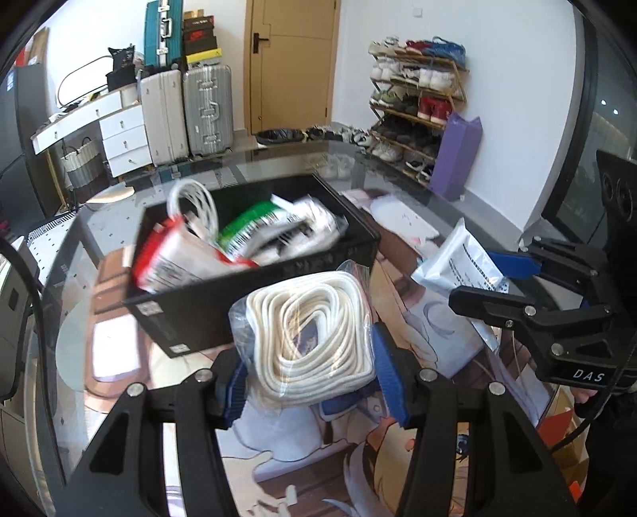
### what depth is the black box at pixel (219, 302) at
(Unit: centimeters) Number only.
13.6

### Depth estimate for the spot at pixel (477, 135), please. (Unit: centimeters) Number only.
107.0

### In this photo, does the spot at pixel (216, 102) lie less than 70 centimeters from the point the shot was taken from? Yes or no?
No.

